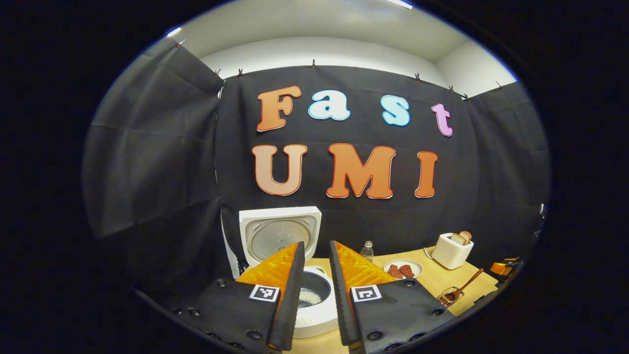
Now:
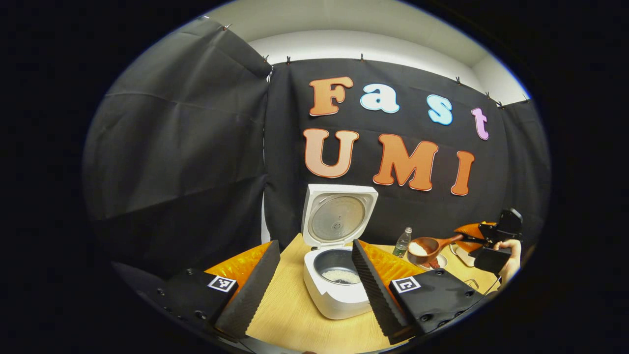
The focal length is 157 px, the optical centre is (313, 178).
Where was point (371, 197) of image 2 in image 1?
[314, 218]
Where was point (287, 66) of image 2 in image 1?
[238, 80]
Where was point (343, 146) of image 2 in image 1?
[292, 161]
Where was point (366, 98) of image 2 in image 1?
[315, 106]
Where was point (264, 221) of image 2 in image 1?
[226, 242]
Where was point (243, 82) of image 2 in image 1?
[192, 101]
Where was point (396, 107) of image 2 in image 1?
[346, 113]
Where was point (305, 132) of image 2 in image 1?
[254, 149]
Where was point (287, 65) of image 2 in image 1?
[238, 78]
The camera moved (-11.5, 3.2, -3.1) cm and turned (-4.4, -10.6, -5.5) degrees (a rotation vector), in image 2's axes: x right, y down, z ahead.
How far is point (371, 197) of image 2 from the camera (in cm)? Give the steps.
In image 1: (314, 218)
Lens distortion: too large to triangulate
Depth by eye ≈ 48.7 cm
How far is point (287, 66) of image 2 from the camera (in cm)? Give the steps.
In image 1: (238, 80)
Lens distortion: too large to triangulate
Depth by eye ≈ 87.8 cm
